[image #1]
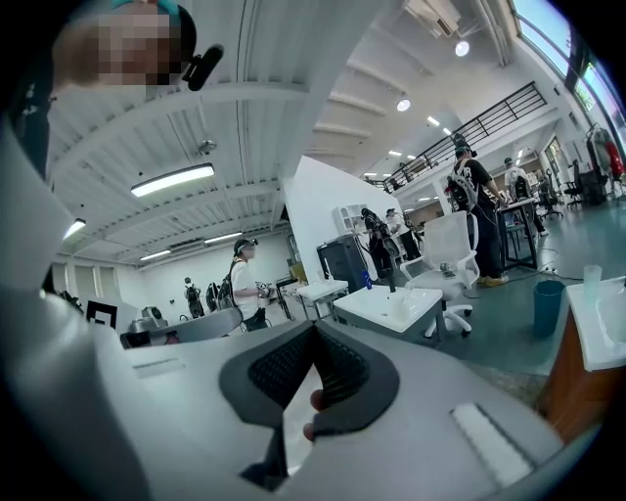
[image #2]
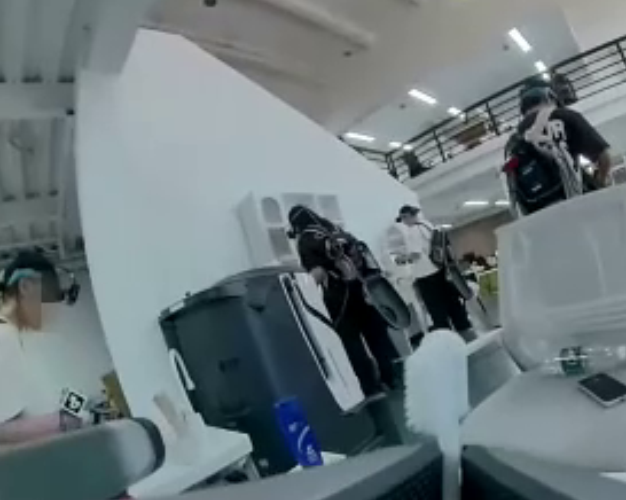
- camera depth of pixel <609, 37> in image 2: 3.55 meters.
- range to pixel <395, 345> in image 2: 2.53 meters.
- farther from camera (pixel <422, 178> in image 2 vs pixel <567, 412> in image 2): Pixel <422, 178> in image 2.
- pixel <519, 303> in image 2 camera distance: 0.83 meters.
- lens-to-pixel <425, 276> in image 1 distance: 1.07 meters.
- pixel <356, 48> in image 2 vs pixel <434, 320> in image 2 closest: Pixel <434, 320> in image 2.
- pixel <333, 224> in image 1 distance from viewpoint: 3.48 meters.
